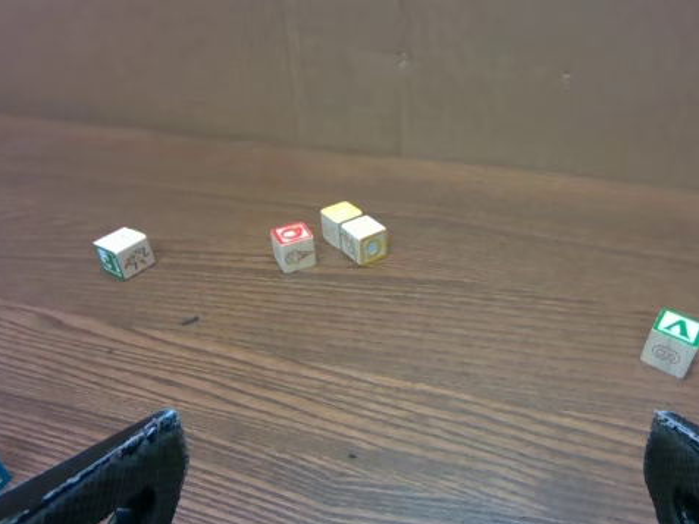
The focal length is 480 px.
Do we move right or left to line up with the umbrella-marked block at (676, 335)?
Right, that's it.
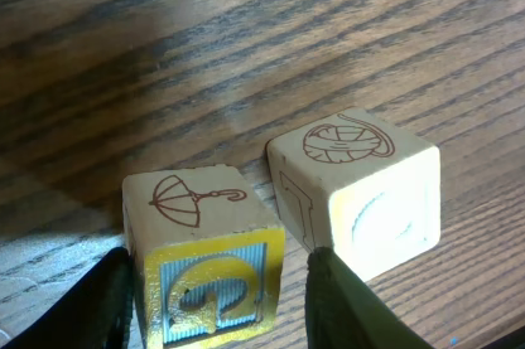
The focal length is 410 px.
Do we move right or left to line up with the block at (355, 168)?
Right, that's it.
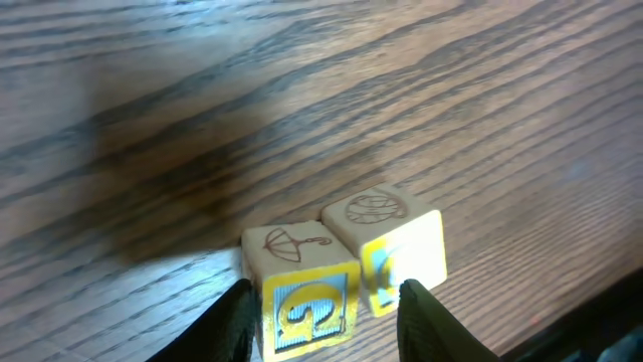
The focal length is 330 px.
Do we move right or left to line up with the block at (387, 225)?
Right, that's it.
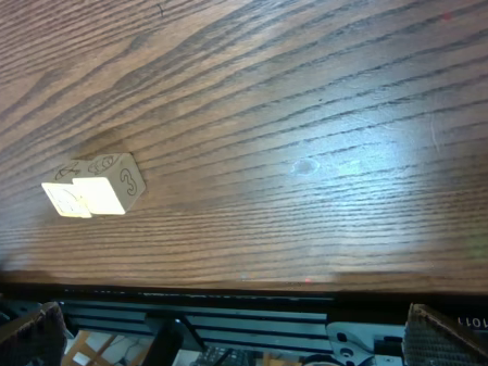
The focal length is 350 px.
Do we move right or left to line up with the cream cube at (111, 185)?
Left, that's it.
